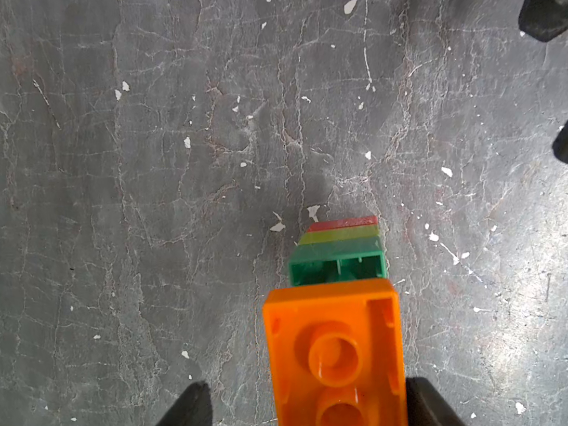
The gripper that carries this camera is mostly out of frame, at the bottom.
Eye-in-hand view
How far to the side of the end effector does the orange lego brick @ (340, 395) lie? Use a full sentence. In the left-right direction, the orange lego brick @ (340, 395) is displaced from the claw by 0.008 metres right.
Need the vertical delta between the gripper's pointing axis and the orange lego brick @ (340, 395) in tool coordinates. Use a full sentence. For the arm to point straight at the orange lego brick @ (340, 395), its up/down shift in the gripper's own frame is 0.013 metres up.
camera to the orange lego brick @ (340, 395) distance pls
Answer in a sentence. The distance between the camera and the orange lego brick @ (340, 395) comes out to 0.084 metres.
